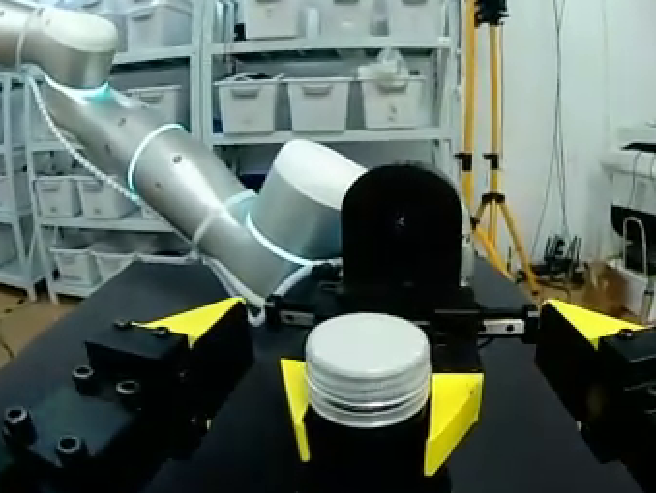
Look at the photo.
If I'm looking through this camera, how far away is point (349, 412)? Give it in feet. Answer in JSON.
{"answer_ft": 0.4}

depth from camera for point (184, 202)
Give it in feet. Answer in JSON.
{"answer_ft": 1.3}

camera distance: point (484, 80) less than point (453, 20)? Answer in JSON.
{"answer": false}

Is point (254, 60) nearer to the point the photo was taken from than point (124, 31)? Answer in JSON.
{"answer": false}

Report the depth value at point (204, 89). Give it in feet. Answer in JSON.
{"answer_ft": 5.4}

